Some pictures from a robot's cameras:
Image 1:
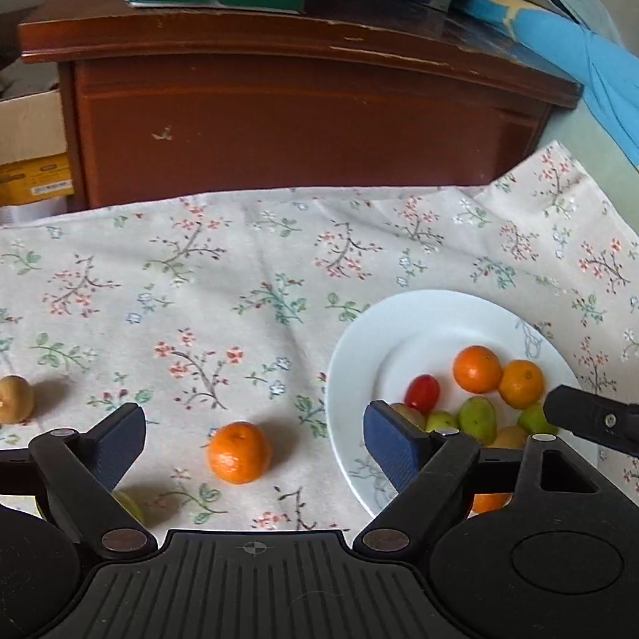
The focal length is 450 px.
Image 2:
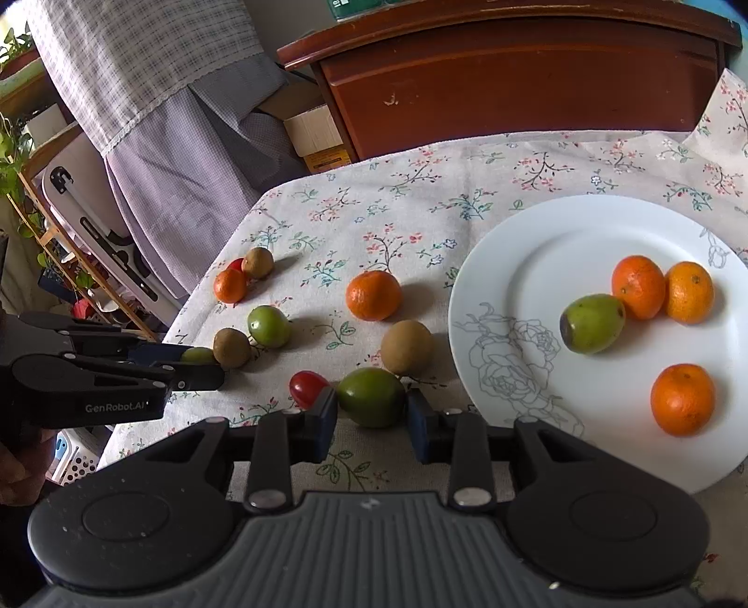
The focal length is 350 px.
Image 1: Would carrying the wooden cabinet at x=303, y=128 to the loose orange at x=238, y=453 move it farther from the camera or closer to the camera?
closer
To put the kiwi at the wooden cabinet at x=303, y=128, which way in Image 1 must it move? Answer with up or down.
up
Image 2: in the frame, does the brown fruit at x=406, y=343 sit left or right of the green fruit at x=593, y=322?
left
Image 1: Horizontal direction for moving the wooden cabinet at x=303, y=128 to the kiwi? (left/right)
left
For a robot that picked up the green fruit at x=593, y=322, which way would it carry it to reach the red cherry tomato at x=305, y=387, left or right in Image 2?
left
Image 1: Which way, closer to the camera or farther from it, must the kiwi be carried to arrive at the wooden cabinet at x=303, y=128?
farther
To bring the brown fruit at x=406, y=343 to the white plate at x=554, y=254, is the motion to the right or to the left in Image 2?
right
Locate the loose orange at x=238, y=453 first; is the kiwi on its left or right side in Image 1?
left
